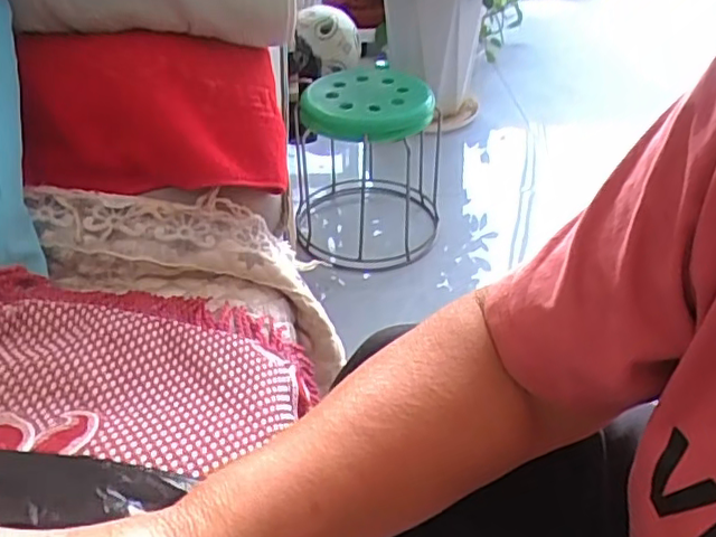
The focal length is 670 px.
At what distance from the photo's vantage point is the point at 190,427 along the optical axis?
41.0cm

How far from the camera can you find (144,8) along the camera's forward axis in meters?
0.547

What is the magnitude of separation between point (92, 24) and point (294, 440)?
1.408 ft

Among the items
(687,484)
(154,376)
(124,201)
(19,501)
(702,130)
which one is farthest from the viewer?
(124,201)

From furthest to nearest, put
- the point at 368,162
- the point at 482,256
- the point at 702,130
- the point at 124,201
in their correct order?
1. the point at 482,256
2. the point at 368,162
3. the point at 124,201
4. the point at 702,130

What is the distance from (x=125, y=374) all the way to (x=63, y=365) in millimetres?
40

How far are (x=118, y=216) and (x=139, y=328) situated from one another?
0.104m

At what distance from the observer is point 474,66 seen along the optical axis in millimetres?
1804

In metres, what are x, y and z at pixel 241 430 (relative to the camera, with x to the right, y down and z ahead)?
(-0.072, 0.100, 0.417)

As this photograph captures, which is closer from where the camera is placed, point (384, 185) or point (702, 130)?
point (702, 130)

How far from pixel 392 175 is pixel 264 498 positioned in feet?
4.025

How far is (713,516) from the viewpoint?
27.2 centimetres

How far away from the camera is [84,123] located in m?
0.537

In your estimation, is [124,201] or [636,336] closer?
[636,336]

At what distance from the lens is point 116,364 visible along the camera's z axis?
44.7 centimetres

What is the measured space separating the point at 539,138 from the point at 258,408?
195.9cm

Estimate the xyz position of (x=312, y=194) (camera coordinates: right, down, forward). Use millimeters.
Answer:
(-96, -158, 1430)

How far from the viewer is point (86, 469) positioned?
1.184 ft

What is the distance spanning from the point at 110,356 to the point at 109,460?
0.302 ft

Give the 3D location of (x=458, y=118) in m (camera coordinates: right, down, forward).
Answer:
(0.256, -0.385, 1.725)

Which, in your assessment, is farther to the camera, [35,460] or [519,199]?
[519,199]

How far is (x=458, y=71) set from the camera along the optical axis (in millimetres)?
1710

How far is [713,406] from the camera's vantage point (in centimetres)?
26.5
